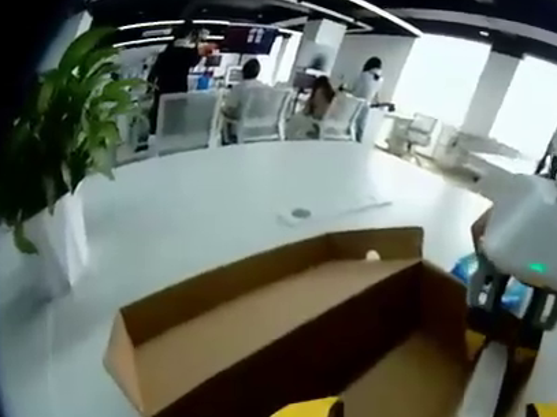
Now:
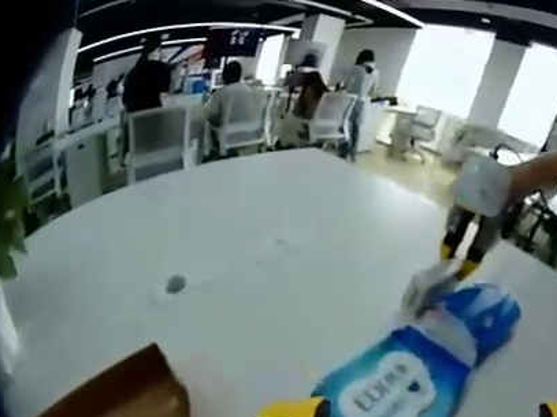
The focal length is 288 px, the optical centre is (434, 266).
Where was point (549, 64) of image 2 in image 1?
[541, 77]
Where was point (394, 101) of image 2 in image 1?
[392, 107]
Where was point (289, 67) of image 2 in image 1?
[297, 69]
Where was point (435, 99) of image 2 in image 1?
[430, 106]
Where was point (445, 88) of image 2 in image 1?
[440, 96]
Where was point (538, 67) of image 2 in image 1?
[530, 79]
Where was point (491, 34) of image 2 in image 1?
[487, 46]
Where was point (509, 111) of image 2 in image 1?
[501, 120]
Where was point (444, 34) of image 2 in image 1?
[441, 44]
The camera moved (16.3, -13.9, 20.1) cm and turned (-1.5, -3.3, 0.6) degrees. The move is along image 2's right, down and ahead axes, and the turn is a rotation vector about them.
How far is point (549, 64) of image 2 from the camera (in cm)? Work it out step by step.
Match in image 1: (541, 77)
Lens distortion: too large to triangulate
Depth by eye ≈ 346.8 cm
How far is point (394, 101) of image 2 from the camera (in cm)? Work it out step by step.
Match in image 1: (392, 107)
Lens distortion: too large to triangulate
Depth by eye ≈ 413.2 cm
